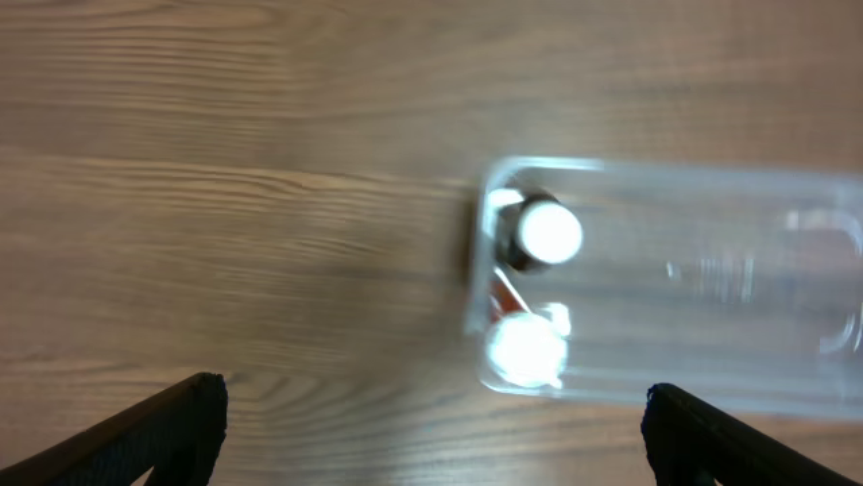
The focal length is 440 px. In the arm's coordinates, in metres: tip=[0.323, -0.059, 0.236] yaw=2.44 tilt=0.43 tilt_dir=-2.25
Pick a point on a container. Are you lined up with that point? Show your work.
Container: at (703, 297)
Going straight down, the gripper lands at: (435, 278)
Offset right in the image ≈ 0.207 m
Offset up in the image ≈ -0.012 m
Image right, in the arm's axes = (cos(yaw), sin(yaw)) = (cos(2.44), sin(2.44)) = (-0.764, 0.645)
Image up, in the arm's axes = (-sin(yaw), cos(yaw)) = (-0.645, -0.764)
Move = offset right × image right + offset up × image up = 0.207 × (-0.764, 0.645) + (-0.012) × (-0.645, -0.764) = (-0.150, 0.143) m
New position = tip + move = (0.323, -0.059) + (-0.150, 0.143) = (0.173, 0.084) m
Distance to move = √((-0.150)² + 0.143²) = 0.207 m
Lined up (within 0.02 m)? 0.207 ≥ 0.02, so no
